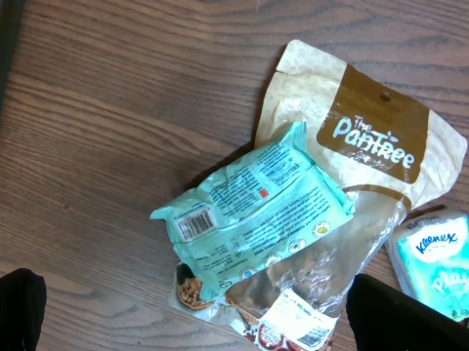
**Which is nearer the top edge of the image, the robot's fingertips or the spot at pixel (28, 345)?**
The robot's fingertips are closer to the top edge than the spot at pixel (28, 345).

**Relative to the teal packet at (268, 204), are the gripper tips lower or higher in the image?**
The gripper tips are lower in the image.

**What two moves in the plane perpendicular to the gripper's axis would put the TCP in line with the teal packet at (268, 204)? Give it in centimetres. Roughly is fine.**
Go 5 centimetres right and 4 centimetres down.

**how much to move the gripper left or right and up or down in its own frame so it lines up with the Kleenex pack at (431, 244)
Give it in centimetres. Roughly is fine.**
Move 17 centimetres right and 7 centimetres down.

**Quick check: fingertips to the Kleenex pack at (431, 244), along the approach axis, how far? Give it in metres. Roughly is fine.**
0.11 metres along the approach axis.

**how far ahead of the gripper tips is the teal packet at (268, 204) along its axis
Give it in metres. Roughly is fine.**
About 0.11 metres.

